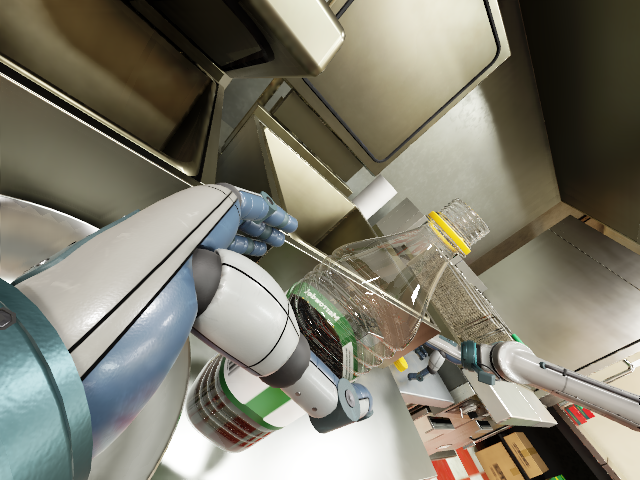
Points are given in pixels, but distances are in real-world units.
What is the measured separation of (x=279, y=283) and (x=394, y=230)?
3.323 feet

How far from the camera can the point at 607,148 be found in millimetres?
1209

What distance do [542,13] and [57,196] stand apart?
1537 millimetres

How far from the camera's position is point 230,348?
8.2 cm

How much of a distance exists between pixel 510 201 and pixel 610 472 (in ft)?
6.98

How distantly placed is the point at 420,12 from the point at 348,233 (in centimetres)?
53.1

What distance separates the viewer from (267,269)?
0.898ft

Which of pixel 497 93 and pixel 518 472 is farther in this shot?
pixel 518 472

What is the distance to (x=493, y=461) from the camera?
7.981 feet

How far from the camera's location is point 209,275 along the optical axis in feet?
0.25

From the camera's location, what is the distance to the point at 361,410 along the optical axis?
11.9 cm

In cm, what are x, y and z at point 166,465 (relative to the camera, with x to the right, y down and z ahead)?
(-11.3, 16.6, 19.2)

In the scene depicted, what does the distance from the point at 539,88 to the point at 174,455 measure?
1836 mm

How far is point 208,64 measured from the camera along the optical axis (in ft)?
1.80

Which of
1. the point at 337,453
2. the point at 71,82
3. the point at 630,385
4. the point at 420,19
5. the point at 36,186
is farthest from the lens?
the point at 630,385

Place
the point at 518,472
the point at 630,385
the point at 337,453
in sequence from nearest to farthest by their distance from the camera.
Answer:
the point at 337,453 → the point at 518,472 → the point at 630,385

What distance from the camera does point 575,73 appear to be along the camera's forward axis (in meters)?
1.06

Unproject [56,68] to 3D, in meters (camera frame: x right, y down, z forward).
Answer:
(-0.439, -0.286, 0.436)

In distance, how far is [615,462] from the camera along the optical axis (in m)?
2.37

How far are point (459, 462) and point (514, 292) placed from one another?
5.344 ft

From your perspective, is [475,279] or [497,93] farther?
[475,279]

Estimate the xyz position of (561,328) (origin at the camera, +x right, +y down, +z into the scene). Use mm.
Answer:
(1362, 499, 1475)

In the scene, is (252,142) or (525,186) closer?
(252,142)
